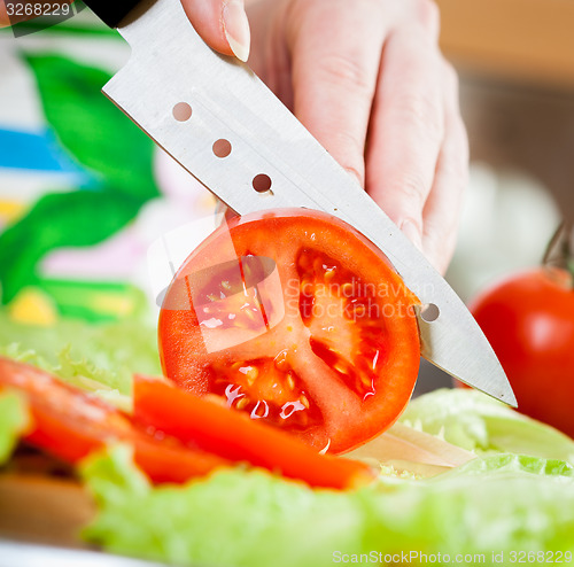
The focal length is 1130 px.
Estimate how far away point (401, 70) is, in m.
0.360
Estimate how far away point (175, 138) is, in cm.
28.0
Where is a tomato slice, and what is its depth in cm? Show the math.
Location: (293, 326)
Edge pixels: (178, 273), (415, 381)
Size in pixels = sqrt((415 - 178)^2 + (381 - 273)^2) = 260 px
Real size: about 6.4 cm
Depth = focal length * real size / size in pixels = 1130 * 6.4 / 260 = 27.8 cm
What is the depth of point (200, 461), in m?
0.218
